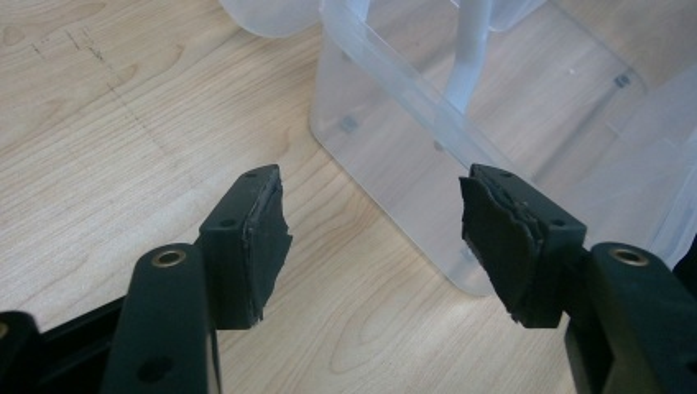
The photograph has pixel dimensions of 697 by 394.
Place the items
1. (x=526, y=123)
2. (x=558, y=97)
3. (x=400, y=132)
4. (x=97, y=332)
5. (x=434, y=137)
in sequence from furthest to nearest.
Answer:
1. (x=558, y=97)
2. (x=526, y=123)
3. (x=400, y=132)
4. (x=434, y=137)
5. (x=97, y=332)

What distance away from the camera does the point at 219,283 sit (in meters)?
0.08

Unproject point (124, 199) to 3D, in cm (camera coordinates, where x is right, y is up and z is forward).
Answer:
(-12.4, -0.2, 19.7)

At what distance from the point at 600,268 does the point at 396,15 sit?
0.29 meters

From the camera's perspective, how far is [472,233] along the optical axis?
4.04 inches

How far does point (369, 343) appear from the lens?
7.68 inches

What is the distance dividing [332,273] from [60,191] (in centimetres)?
15.6

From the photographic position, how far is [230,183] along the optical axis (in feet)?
0.70

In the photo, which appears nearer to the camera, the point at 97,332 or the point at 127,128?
the point at 97,332

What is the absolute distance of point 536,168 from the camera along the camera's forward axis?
0.27m

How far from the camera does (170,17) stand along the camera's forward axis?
25.1 centimetres

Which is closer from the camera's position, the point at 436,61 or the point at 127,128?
the point at 127,128

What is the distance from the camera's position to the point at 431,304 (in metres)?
0.21

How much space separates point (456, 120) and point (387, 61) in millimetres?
37

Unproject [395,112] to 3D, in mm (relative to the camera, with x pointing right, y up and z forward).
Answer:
(23, 40, 170)

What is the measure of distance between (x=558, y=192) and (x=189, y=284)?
10.81 inches

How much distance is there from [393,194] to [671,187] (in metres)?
0.13

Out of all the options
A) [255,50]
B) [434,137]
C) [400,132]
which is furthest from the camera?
[255,50]

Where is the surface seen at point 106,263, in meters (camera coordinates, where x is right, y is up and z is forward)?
(-0.125, -0.035, 0.183)

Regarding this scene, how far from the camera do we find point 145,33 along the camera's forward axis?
0.24m

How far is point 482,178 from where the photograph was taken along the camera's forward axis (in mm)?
99

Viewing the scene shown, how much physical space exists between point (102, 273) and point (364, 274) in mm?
138
